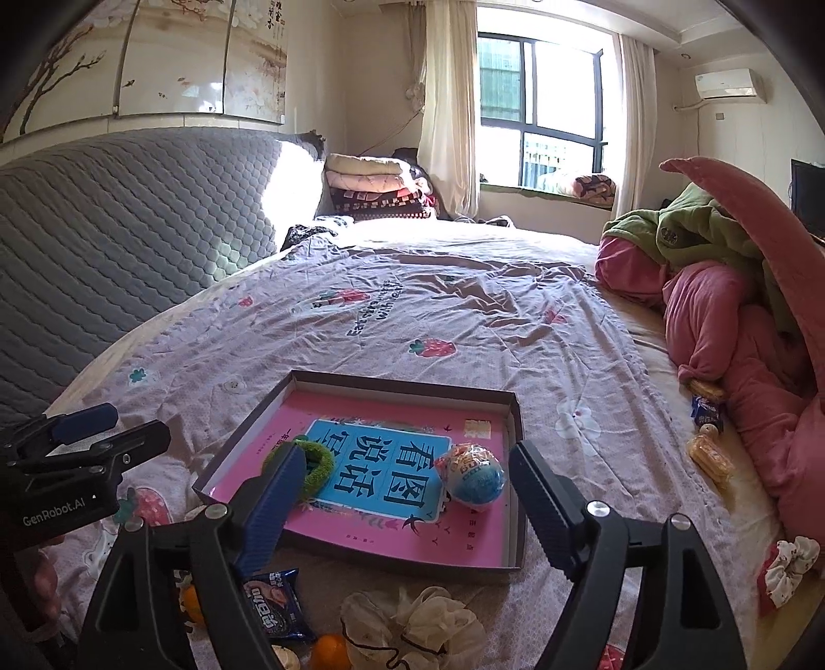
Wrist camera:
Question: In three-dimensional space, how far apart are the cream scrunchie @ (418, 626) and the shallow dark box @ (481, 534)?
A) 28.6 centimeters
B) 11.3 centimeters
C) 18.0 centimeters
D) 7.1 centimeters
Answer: B

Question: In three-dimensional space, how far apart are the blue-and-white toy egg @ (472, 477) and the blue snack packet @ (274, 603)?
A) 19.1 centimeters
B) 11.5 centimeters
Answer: A

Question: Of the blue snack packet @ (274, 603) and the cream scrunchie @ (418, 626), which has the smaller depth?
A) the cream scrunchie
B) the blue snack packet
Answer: A

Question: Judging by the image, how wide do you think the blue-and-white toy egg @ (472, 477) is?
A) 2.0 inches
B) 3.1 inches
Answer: A

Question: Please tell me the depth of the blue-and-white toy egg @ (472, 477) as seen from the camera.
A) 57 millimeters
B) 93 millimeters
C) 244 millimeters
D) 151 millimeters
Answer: C

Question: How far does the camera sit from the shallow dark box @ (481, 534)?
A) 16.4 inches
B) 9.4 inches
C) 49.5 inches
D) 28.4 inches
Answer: B

